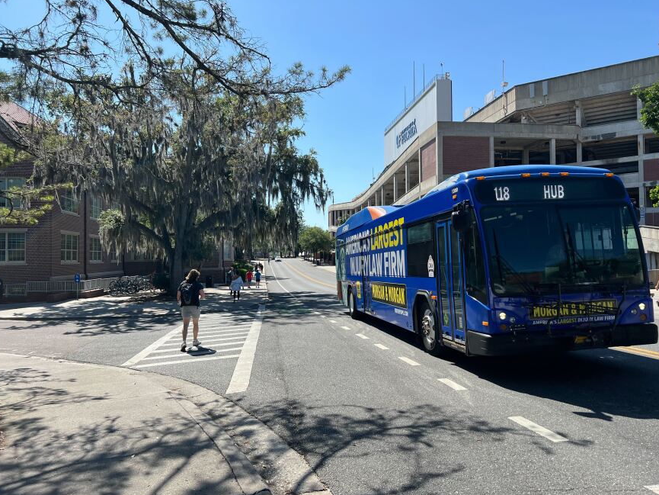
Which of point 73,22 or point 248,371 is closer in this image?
point 73,22

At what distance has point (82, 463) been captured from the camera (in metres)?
4.40

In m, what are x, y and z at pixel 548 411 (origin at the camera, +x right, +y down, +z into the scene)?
(2.55, 1.91, 5.68)

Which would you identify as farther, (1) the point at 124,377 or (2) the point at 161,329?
(2) the point at 161,329

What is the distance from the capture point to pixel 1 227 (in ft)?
89.0

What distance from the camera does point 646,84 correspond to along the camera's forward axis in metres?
46.4

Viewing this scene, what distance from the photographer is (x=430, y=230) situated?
354 inches

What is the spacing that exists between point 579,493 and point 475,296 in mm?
3630

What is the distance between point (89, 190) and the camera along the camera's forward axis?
23.5 m

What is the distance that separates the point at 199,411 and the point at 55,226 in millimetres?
26651

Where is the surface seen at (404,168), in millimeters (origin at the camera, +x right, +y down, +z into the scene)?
(9036, -9397, 58467)

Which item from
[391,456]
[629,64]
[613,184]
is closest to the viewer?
[391,456]

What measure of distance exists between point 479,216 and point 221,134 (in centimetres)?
1662

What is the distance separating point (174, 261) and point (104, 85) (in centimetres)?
2066

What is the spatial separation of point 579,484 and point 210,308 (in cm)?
1953

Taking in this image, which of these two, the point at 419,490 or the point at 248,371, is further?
the point at 248,371

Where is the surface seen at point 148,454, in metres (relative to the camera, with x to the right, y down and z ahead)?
(-1.69, 1.94, 4.56)

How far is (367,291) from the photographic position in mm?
14209

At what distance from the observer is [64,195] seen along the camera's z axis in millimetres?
29636

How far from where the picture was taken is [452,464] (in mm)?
4293

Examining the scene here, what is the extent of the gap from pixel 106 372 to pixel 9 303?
70.3ft

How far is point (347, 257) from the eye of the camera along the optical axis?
54.9ft

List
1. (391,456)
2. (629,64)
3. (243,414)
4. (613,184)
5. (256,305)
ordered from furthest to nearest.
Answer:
(629,64), (256,305), (613,184), (243,414), (391,456)
